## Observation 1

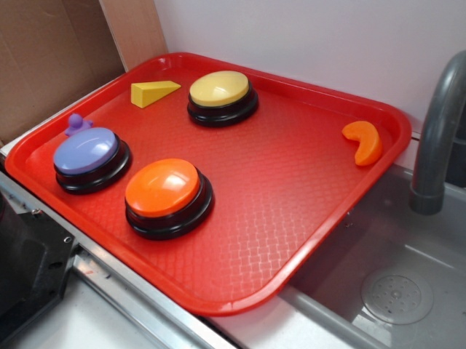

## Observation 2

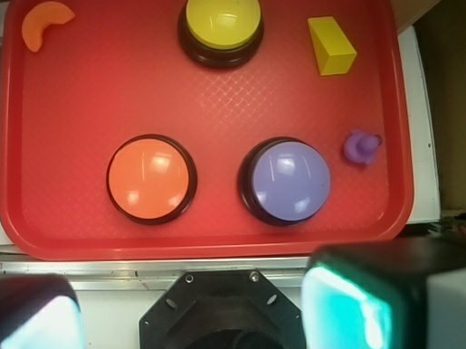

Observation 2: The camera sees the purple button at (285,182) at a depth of 27.3 centimeters.
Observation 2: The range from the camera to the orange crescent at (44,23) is 29.1 centimeters.
